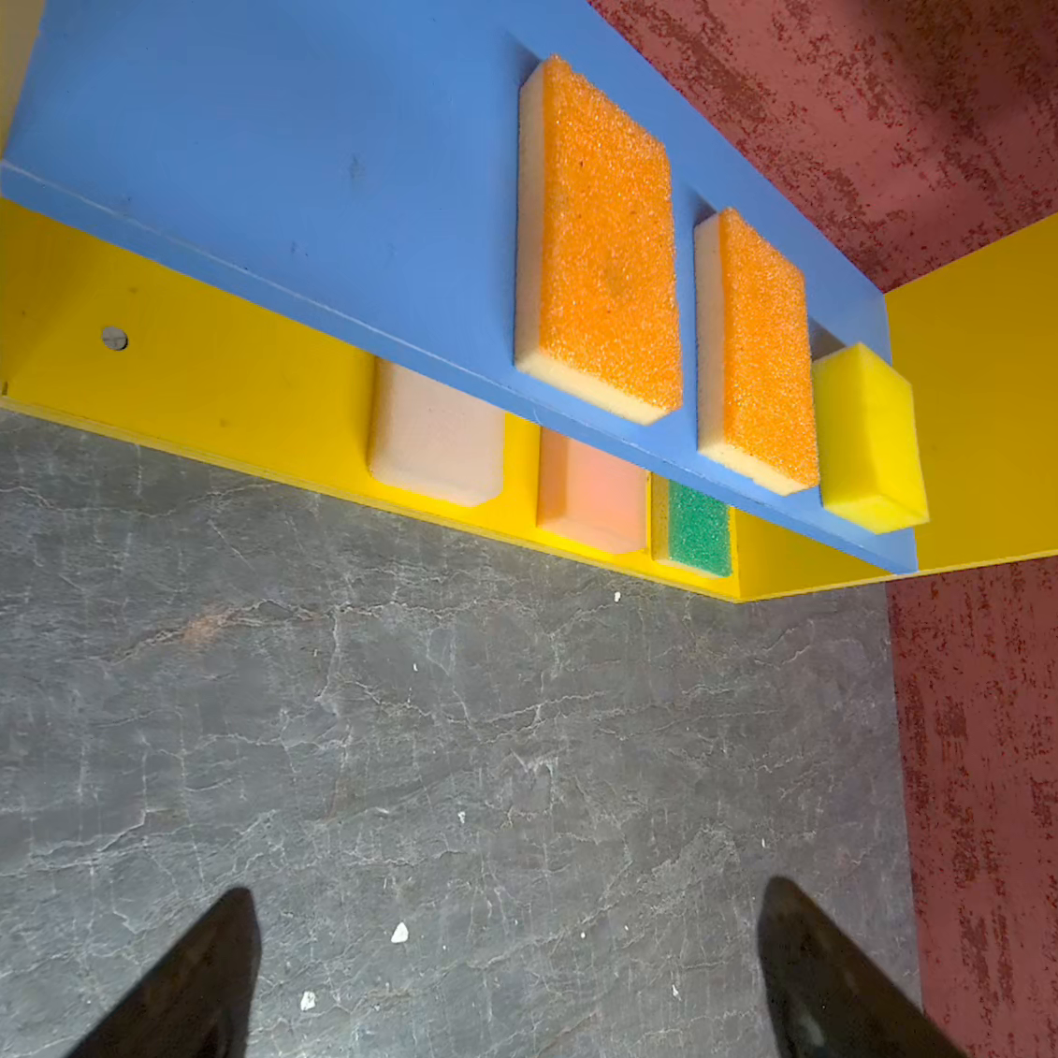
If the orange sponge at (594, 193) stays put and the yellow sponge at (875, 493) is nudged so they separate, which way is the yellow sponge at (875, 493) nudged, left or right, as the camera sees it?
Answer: right
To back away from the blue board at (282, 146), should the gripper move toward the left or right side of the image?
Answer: right
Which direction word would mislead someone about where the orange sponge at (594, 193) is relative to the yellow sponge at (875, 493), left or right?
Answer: right
